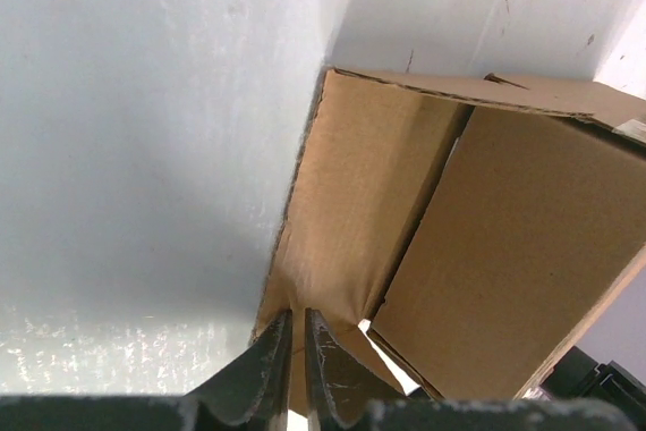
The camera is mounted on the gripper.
Under 10 cm from my fingertips to the brown box at pixel 474,216? -> Yes
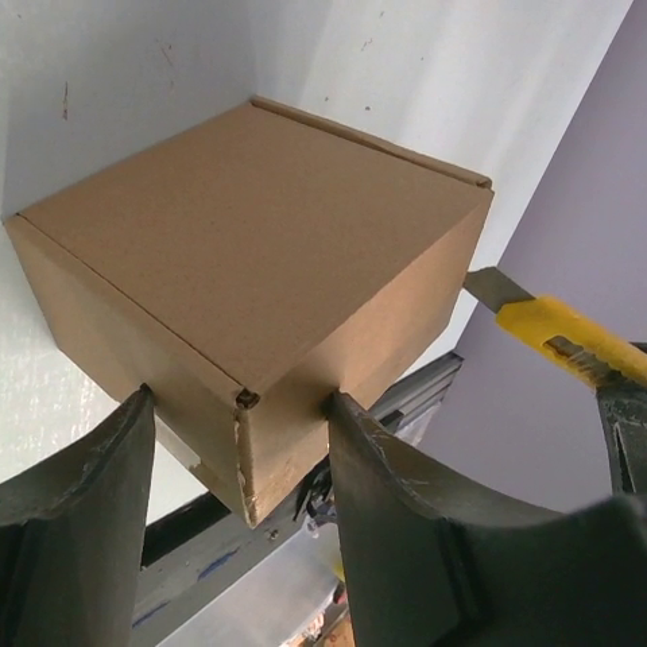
Under 2.6 cm from my fingertips to the box at pixel 267,262? -> No
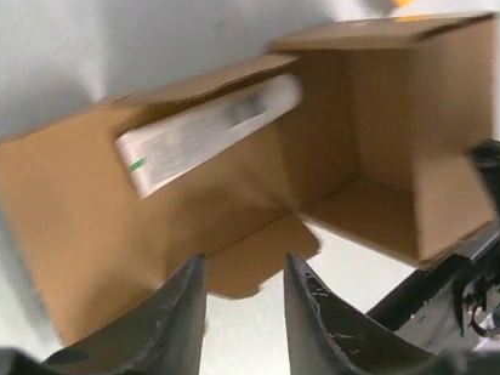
Under 40 cm from my fingertips to the brown box at pixel 367,162? -> Yes
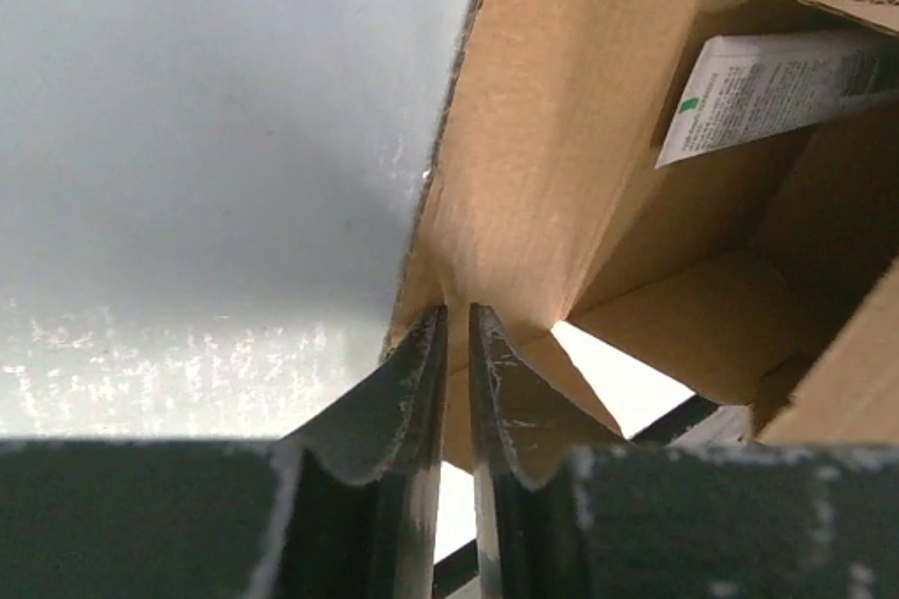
Under 30 cm from my fingertips to the brown box at pixel 782,271? -> Yes
